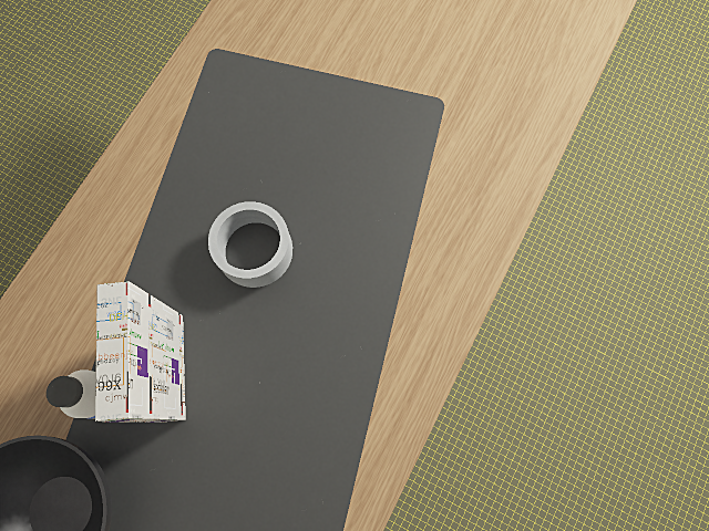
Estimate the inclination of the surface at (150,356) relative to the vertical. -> Approx. 0 degrees.
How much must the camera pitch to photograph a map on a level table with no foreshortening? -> Approx. 15 degrees.
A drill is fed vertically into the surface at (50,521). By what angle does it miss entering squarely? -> Approx. 0 degrees.
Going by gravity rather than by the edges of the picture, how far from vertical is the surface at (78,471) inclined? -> Approx. 46 degrees.
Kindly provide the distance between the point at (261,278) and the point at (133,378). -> Approx. 21 centimetres.
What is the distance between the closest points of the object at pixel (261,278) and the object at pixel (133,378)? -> Approx. 7 centimetres.
